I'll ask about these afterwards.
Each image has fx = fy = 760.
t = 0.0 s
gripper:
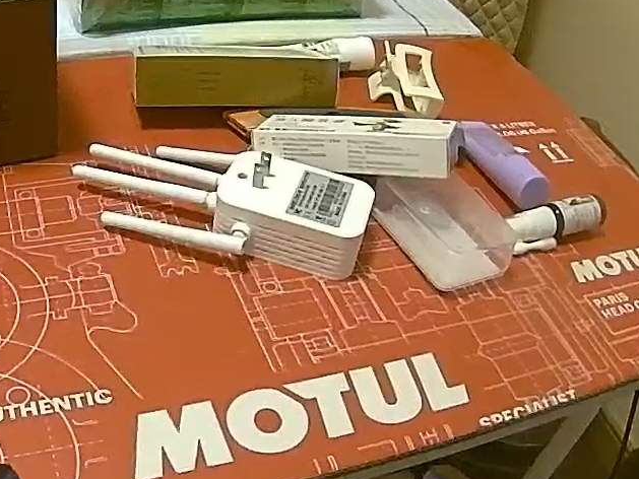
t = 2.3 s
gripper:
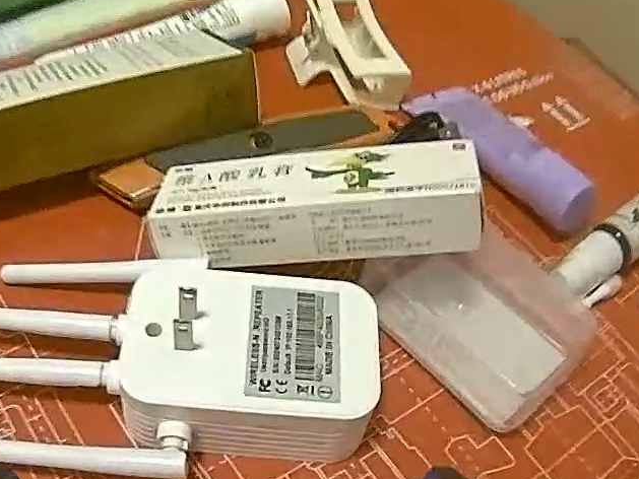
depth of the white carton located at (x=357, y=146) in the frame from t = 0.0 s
Approximately 455 millimetres.
